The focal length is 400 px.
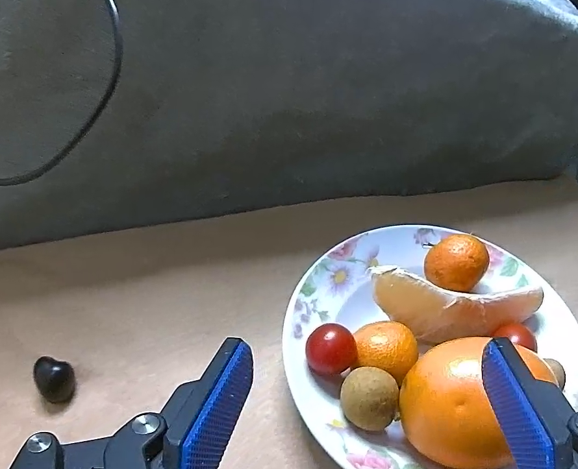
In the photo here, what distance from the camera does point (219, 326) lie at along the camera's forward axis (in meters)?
0.225

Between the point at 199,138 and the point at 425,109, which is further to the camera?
the point at 425,109

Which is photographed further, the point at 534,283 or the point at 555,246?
the point at 555,246

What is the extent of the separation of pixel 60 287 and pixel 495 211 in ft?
1.155

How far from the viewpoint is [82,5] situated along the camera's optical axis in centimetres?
16.3

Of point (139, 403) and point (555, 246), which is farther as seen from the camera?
point (555, 246)

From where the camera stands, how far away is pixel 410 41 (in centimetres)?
23.0

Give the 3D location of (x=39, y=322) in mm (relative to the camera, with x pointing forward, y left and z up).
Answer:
(209, 157, -51)

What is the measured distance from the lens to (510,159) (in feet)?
1.101

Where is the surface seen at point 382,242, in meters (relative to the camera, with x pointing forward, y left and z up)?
(0.246, -0.058, -0.005)

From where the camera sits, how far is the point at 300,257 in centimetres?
26.9

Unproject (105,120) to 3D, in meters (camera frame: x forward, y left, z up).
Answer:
(0.214, 0.111, 0.066)

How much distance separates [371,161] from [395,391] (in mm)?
185

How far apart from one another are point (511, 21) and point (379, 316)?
0.232m

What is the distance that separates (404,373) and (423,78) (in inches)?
7.70

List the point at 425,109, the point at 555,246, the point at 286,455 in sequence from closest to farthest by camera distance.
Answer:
1. the point at 286,455
2. the point at 425,109
3. the point at 555,246

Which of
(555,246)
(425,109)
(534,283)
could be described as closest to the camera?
(534,283)

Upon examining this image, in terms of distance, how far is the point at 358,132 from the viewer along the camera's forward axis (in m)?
0.274

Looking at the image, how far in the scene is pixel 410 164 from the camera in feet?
1.016

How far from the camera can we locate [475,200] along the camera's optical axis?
1.105 feet

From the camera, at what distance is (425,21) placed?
0.220m

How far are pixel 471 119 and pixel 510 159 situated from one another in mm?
82
